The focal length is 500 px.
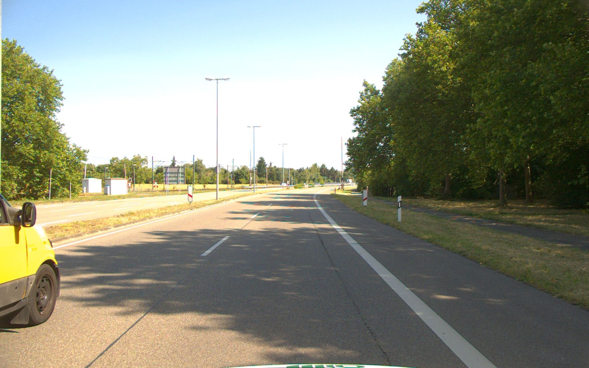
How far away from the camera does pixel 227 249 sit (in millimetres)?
11663

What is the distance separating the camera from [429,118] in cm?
3805

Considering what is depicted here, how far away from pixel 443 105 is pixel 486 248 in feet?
87.4

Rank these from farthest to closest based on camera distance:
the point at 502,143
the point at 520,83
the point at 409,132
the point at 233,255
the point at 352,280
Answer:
the point at 409,132 > the point at 502,143 > the point at 520,83 > the point at 233,255 > the point at 352,280

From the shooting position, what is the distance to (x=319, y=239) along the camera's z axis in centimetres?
1395

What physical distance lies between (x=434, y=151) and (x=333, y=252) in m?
25.2

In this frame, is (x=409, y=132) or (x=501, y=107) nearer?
(x=501, y=107)

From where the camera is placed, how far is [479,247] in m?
11.7

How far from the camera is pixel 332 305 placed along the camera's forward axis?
21.1 ft

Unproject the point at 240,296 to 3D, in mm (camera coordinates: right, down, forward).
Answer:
(-820, 1525, 6867)

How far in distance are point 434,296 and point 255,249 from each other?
18.5 ft

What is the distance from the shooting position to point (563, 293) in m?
7.00

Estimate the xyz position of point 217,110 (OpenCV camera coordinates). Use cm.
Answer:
(-714, -584, 4312)

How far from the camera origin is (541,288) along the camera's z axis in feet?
24.7

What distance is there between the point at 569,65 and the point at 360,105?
4714 centimetres

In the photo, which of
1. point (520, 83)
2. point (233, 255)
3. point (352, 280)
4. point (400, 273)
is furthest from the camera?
point (520, 83)

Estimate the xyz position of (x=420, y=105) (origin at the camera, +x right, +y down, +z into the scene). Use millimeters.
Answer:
(8260, -4913, 33858)

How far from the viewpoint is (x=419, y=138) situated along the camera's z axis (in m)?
35.7

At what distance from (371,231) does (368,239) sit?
266 cm

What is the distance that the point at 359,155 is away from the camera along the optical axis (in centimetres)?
6420

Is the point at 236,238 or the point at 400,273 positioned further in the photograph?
the point at 236,238

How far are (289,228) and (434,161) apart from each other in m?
19.6

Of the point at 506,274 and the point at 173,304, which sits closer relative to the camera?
the point at 173,304
